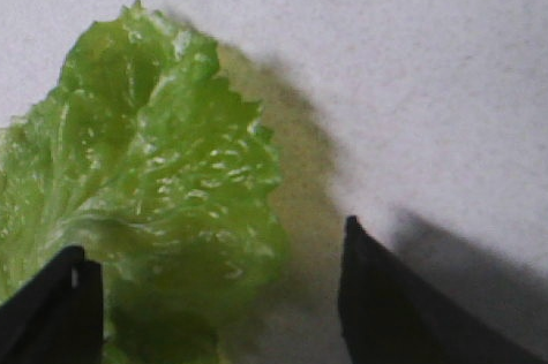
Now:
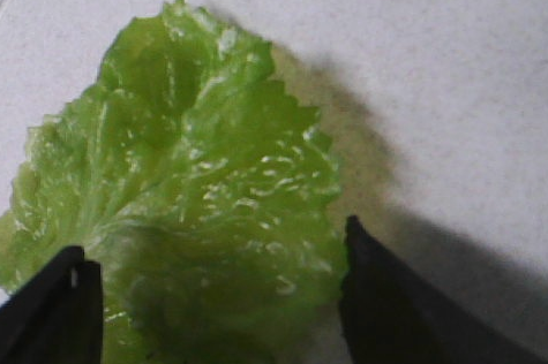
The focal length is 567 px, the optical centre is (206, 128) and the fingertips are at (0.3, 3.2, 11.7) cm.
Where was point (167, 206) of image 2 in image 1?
[125, 200]
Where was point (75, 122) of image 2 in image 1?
[41, 123]
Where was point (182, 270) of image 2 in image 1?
[137, 259]
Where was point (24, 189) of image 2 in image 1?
out of view
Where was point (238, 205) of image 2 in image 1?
[189, 197]
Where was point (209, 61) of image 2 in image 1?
[166, 62]
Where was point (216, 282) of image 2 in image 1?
[168, 269]
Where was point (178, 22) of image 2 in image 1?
[136, 25]
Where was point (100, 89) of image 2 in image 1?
[62, 90]
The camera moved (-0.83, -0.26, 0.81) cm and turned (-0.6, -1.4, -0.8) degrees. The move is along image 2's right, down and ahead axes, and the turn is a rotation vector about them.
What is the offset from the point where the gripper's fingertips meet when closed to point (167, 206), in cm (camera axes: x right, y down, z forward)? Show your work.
In image 1: (125, 200)
Lens distortion: small
With the camera's turn undone = (125, 200) rotated by (0.6, 1.4, 0.8) degrees = (138, 193)
Shift in x = 138 - 167 = -29 px
Pixels from centre = 138 - 206 = -68 px
Depth = (focal length * move right - pixels from centre * move ahead) / shift = (567 * (-0.83) - (-68) * 0.81) / (-29) = (-470.61 - (-55.08)) / (-29) = -415.53 / (-29) = 14.3 cm
Right of the camera = (x - centre x) * depth / focal length = (167 - 206) * 14.3 / 567 = -1.0 cm
Down from the camera = (y - centre y) * depth / focal length = (206 - 128) * 14.3 / 567 = 2.0 cm
Offset = (right, down, depth) - fingertips = (-1.0, 2.0, 14.3) - (0.3, 3.2, 11.7) = (-1.3, -1.2, 2.6) cm
Between the fingers? no
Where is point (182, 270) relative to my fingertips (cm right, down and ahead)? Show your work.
In image 1: (137, 259)
Lens distortion: small
With the camera's turn undone = (137, 259) rotated by (0.6, 1.4, 0.8) degrees = (149, 252)
Shift in x = 149 - 182 = -33 px
Pixels from centre = 149 - 206 = -57 px
Depth = (focal length * move right - pixels from centre * move ahead) / shift = (567 * (-0.83) - (-57) * 0.81) / (-33) = (-470.61 - (-46.17)) / (-33) = -424.44 / (-33) = 12.9 cm
Right of the camera = (x - centre x) * depth / focal length = (182 - 206) * 12.9 / 567 = -0.5 cm
Down from the camera = (y - centre y) * depth / focal length = (270 - 128) * 12.9 / 567 = 3.2 cm
Offset = (right, down, depth) - fingertips = (-0.5, 3.2, 12.9) - (0.3, 3.2, 11.7) = (-0.8, 0.0, 1.2) cm
Between the fingers? maybe
